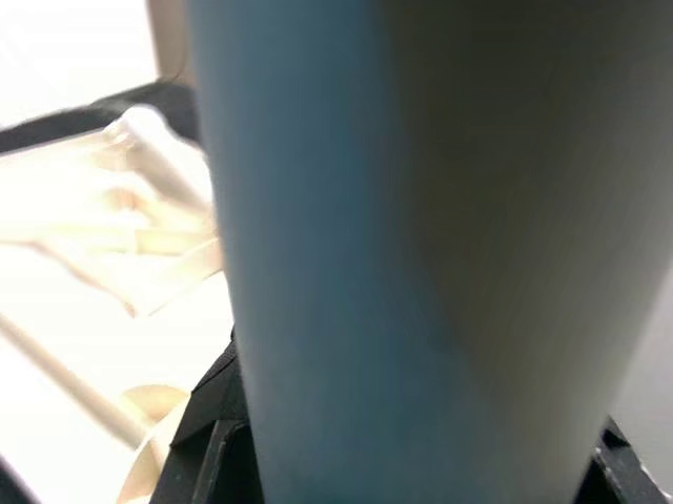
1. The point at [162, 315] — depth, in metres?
Its depth is about 0.357 m.
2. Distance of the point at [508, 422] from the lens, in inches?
Roughly 2.5 in from the viewpoint.
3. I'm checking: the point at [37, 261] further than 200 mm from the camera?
yes
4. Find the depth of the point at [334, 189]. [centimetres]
5.3 cm or so.
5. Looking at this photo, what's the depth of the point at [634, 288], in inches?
2.3 in from the camera.
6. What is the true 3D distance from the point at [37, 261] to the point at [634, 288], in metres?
Best guess: 0.474 m.
